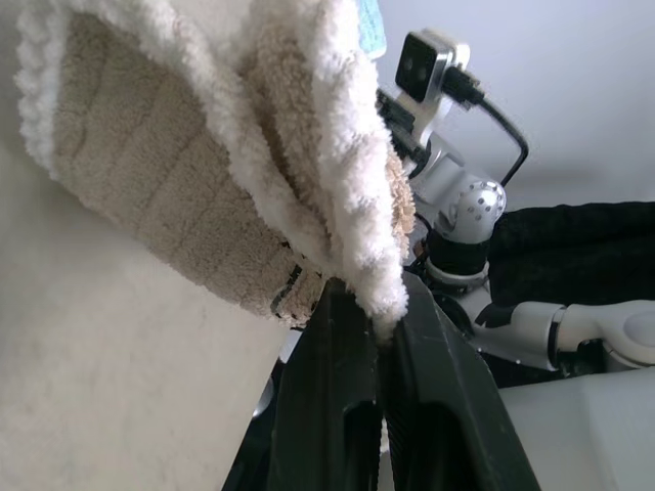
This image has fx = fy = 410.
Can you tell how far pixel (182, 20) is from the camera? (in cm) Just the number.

7.1

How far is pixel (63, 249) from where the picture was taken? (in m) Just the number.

0.157

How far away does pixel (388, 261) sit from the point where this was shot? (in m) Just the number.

0.066

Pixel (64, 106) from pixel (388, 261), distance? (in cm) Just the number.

10.7

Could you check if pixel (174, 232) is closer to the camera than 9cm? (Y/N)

N

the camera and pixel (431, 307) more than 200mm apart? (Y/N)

N

